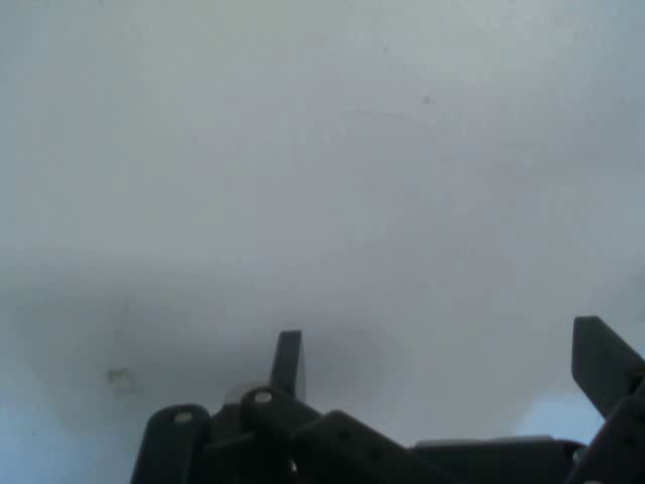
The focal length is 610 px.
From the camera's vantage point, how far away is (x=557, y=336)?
0.347 m
